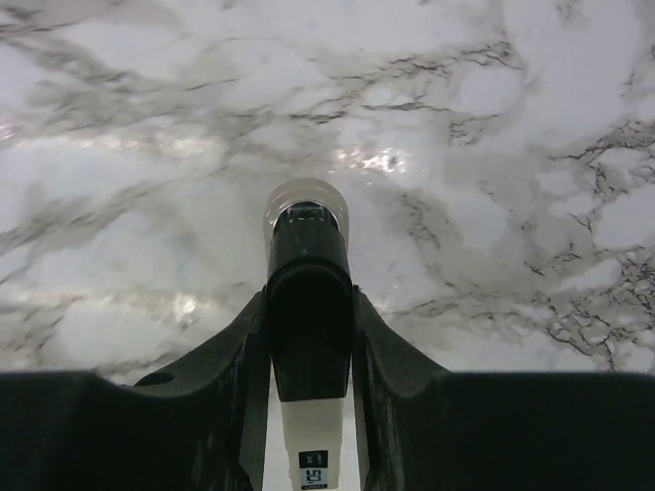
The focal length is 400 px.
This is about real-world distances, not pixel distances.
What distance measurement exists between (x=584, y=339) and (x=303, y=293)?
0.750ft

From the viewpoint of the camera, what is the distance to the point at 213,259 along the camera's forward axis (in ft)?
0.772

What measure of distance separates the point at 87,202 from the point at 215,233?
7.3 cm

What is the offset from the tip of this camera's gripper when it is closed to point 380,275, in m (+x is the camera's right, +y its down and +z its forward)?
(0.036, -0.003, 0.094)

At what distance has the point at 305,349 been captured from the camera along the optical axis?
0.436ft

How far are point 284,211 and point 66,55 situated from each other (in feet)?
0.505

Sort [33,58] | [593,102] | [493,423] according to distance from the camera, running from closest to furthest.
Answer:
[493,423]
[33,58]
[593,102]

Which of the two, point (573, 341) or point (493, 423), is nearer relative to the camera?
point (493, 423)

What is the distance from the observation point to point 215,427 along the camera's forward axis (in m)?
0.061

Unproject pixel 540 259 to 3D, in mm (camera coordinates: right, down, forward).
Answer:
(130, 7, 247)

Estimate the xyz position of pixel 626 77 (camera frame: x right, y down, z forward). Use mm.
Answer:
(169, -97, 226)

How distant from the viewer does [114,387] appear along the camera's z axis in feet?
0.128

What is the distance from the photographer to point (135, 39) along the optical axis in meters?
0.207

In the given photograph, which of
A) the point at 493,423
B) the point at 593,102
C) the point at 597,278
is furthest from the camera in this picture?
the point at 597,278

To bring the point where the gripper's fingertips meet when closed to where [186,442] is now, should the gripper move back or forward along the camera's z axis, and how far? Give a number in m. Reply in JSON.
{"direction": "back", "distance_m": 0.095}

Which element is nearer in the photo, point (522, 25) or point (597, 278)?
point (522, 25)

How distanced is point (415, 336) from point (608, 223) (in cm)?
13.8

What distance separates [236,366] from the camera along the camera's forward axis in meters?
0.084

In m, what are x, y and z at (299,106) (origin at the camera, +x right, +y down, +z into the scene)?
(-0.017, -0.077, 0.219)

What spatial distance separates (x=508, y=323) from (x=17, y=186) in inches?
11.82

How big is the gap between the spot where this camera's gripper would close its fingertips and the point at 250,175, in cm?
10.5

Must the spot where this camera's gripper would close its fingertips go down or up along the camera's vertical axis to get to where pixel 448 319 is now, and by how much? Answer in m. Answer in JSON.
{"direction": "down", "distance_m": 0.026}

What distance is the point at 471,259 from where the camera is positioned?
245mm

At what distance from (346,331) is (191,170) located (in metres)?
0.142

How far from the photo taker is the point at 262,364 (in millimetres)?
99

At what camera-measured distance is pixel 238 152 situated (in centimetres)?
22.3

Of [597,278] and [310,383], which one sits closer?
[310,383]
